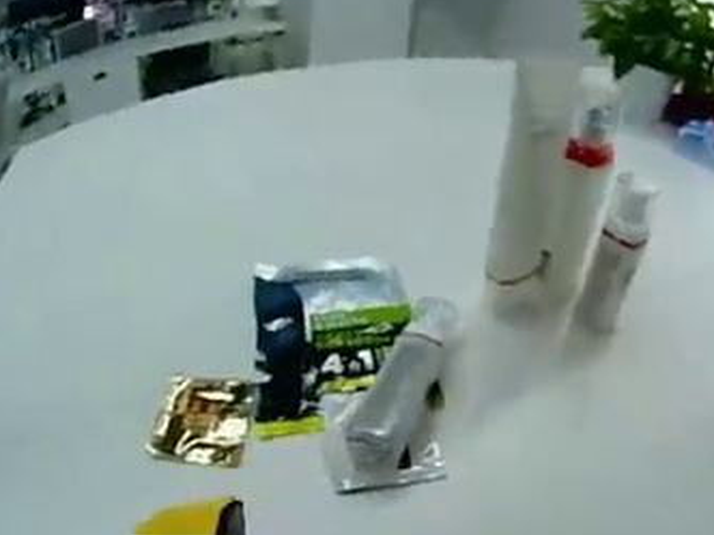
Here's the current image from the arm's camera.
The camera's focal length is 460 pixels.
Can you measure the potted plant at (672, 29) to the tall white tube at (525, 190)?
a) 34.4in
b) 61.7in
a)
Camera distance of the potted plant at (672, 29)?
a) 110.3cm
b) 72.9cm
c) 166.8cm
b)
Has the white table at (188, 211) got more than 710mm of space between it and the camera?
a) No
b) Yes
a)
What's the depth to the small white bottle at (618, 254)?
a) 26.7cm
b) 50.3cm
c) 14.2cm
a)
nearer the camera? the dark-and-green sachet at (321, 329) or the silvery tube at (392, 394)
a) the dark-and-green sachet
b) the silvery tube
b)
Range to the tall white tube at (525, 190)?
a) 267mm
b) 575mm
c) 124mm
a)
